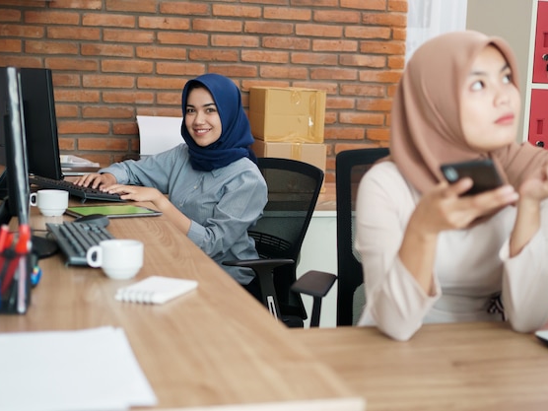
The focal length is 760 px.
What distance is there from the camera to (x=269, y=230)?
2.62 metres

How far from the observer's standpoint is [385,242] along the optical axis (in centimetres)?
142

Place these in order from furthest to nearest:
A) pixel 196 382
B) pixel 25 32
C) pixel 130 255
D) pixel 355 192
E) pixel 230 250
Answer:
pixel 25 32 > pixel 230 250 > pixel 355 192 > pixel 130 255 > pixel 196 382

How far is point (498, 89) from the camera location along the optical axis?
143cm

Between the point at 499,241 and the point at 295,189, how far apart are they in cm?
110

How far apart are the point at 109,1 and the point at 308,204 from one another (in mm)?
1700

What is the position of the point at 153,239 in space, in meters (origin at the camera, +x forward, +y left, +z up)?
(1.85, 0.29, -0.08)

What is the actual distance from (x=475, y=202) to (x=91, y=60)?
110 inches

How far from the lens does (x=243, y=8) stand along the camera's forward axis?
3.70 metres

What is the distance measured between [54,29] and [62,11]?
90 millimetres

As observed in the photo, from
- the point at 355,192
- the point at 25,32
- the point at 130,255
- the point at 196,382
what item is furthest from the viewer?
the point at 25,32

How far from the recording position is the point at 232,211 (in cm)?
257

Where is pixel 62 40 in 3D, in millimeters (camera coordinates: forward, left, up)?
(3559, 993, 773)

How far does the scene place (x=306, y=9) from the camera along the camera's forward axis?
3762 millimetres

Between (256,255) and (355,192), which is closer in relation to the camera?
(355,192)

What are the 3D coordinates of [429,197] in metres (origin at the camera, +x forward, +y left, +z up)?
(1.20, -0.25, 0.01)

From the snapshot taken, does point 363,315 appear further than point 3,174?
No

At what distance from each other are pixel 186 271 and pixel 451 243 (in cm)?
54

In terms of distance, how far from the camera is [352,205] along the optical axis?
6.80 ft

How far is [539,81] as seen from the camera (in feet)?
10.9

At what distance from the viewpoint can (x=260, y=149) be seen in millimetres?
3466

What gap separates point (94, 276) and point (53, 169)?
863 millimetres
